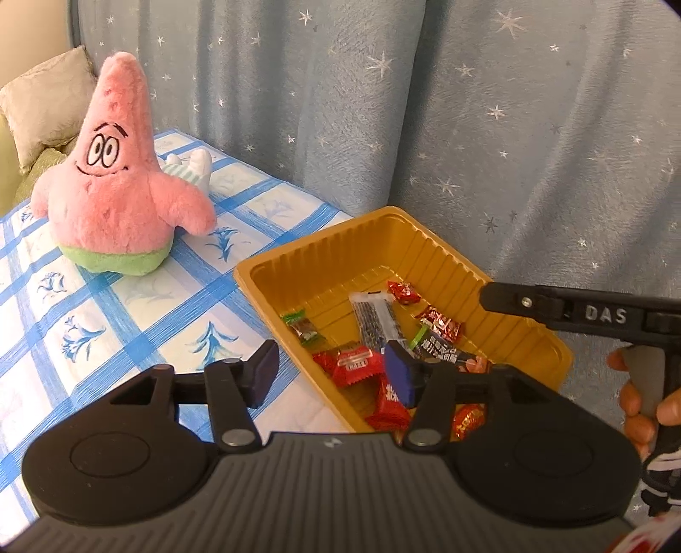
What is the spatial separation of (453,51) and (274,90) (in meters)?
0.352

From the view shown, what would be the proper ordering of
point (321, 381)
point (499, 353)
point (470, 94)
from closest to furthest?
point (321, 381) < point (499, 353) < point (470, 94)

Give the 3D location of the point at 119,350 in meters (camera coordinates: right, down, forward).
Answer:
(-0.212, 0.081, 0.259)

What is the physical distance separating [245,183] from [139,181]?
0.778 feet

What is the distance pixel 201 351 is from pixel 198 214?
136 mm

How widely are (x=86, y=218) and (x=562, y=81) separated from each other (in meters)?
0.519

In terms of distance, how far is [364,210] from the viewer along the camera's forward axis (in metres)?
0.436

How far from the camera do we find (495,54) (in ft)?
0.914

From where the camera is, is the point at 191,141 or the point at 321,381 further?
the point at 191,141

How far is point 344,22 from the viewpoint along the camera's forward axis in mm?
279

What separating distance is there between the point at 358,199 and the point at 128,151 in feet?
0.969

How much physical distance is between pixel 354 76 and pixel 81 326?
1.376 ft

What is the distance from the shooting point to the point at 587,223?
11.51 inches

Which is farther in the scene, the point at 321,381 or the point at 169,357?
the point at 169,357

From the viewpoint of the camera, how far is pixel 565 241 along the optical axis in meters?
0.326

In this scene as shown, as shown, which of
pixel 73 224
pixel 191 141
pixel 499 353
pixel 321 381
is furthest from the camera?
pixel 191 141

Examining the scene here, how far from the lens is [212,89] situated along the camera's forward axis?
1.724 feet

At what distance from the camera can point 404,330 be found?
32.3 centimetres

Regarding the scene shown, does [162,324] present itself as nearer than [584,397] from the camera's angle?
Yes

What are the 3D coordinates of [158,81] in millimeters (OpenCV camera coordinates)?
(-447, -485, 622)

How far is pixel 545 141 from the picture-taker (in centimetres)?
28.7

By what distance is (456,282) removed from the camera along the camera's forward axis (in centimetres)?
32.2

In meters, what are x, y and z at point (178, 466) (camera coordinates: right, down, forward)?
(-0.030, 0.038, 0.047)
